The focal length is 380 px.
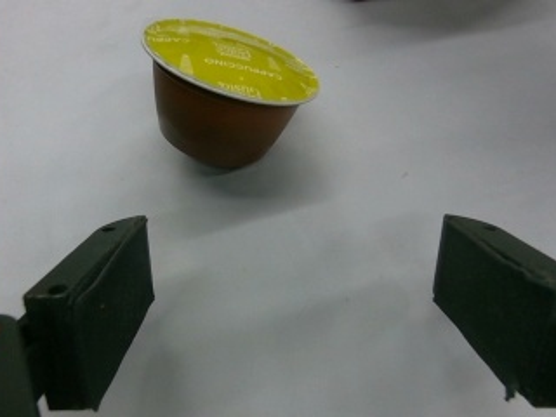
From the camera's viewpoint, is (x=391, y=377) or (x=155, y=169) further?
(x=155, y=169)

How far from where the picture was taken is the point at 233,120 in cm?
11.0

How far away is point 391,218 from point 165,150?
0.08m

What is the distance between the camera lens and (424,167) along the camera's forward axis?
13.9 cm

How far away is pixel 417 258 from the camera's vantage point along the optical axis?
12.2 centimetres

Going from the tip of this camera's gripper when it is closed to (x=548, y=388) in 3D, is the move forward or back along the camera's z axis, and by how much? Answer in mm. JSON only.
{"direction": "back", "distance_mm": 47}

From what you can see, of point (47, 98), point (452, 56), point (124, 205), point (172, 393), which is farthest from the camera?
point (452, 56)

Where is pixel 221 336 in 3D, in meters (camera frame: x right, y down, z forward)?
(-0.016, 0.036, 0.107)

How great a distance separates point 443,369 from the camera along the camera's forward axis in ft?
0.35

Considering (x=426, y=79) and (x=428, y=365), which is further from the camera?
(x=426, y=79)

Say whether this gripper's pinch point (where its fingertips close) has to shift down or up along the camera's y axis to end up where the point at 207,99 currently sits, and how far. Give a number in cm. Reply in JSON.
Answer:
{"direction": "up", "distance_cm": 3.8}

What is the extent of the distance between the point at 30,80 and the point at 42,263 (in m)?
0.08

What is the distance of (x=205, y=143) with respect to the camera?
117 millimetres

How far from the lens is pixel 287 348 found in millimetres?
106

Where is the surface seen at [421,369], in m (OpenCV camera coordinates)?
(0.040, 0.045, 0.106)

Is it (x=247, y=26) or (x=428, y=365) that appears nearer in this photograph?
(x=428, y=365)

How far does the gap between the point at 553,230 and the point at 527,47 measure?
0.311 ft

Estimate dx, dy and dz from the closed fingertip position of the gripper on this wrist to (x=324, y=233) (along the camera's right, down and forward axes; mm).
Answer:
(10, 1, 11)

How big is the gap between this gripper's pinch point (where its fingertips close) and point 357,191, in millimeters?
32

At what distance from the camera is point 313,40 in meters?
0.17

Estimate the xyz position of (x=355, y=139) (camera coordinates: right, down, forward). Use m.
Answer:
(0.029, -0.026, 0.144)

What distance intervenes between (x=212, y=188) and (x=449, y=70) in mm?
115

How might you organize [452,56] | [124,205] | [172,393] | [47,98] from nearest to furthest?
[172,393], [124,205], [47,98], [452,56]

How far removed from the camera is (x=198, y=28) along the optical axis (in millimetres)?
122

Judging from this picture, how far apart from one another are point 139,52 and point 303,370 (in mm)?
143

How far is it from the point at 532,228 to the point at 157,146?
0.13 meters

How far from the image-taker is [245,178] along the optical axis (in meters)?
0.13
